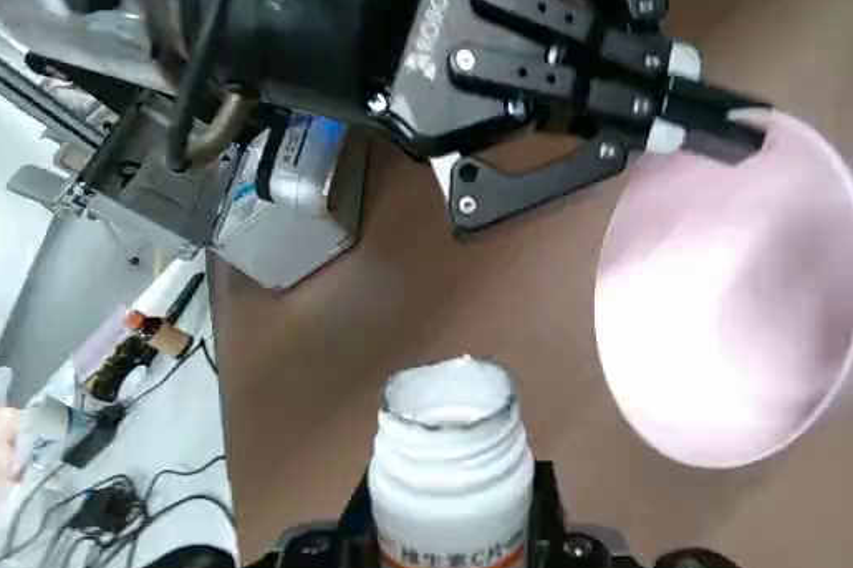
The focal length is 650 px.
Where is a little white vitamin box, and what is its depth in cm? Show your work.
Position in the image: (451, 515)
Endpoints: (371, 510), (530, 510)
Span in pixels = 530 - 371 = 159 px
True span ≈ 3.1 cm
Depth = focal length * true span / span in pixels = 650 * 3.1 / 159 = 12.7 cm
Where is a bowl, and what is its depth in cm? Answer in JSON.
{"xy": [754, 317], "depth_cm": 23.5}
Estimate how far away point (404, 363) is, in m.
0.643
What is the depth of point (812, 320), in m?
0.222
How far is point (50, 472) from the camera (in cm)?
100.8
